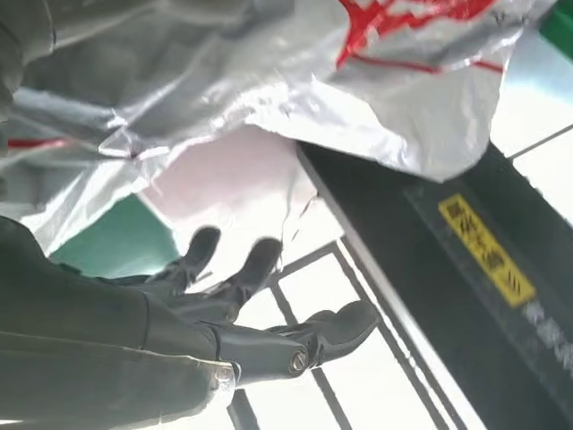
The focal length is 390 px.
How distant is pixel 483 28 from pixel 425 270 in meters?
0.183

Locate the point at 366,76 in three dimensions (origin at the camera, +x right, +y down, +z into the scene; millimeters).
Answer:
(43, -74, 210)

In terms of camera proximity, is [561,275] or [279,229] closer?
[561,275]

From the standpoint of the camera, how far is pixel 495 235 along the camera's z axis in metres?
0.326

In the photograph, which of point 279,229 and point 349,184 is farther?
point 279,229

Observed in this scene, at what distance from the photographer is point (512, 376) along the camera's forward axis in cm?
28.1

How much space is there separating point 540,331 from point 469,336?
0.167ft

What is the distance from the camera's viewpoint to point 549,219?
1.069 feet

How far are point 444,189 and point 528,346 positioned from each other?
13.9cm

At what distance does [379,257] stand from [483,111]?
141 mm

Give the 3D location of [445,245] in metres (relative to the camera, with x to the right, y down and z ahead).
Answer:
(0.133, 0.026, 0.327)

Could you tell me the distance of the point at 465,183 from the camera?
13.72 inches

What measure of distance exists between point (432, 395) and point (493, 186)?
2971 mm

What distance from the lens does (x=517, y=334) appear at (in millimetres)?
292

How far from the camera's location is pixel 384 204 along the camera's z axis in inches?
13.77

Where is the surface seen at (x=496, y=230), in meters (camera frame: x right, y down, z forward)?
(0.175, 0.013, 0.328)

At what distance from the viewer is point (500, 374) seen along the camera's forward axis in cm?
28.3

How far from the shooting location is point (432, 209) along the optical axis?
0.342 metres

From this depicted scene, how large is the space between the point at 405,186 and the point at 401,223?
3.7cm

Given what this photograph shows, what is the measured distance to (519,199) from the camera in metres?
0.336
